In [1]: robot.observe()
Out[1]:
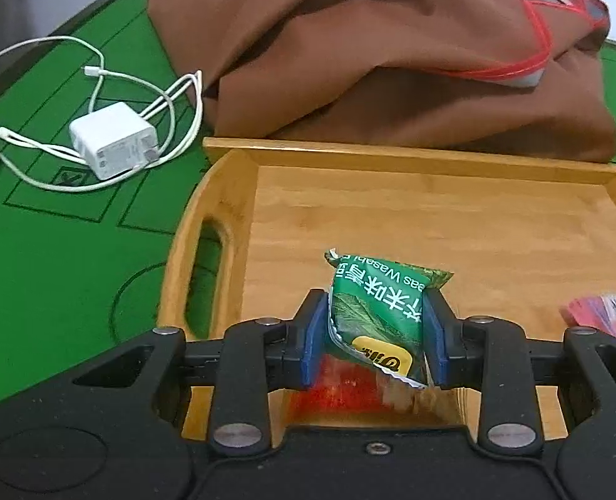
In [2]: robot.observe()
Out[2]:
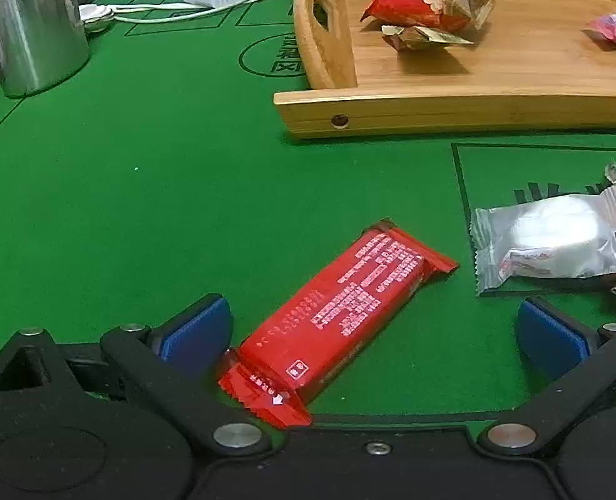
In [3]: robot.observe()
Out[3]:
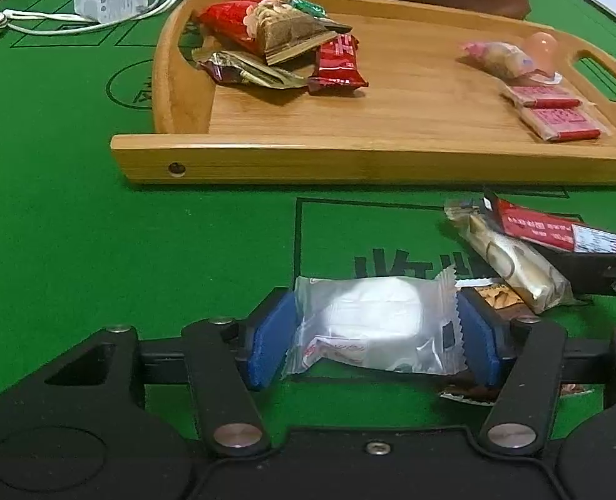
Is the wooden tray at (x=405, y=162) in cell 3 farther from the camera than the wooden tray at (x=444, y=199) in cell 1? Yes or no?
No.
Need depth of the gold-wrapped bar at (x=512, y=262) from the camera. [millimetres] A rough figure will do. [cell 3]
181
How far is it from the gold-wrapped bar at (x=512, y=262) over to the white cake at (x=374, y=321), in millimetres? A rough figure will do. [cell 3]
72
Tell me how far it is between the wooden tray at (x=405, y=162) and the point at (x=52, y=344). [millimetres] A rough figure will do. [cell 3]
178
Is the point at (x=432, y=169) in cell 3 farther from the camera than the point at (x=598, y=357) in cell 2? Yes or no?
Yes.
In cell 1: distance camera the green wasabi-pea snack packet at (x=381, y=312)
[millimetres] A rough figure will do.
145
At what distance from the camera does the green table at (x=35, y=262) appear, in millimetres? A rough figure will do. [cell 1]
281
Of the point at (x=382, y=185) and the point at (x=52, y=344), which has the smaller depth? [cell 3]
point at (x=52, y=344)
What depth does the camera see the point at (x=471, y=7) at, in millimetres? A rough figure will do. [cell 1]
327
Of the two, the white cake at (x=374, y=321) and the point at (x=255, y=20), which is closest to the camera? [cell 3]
white cake at (x=374, y=321)
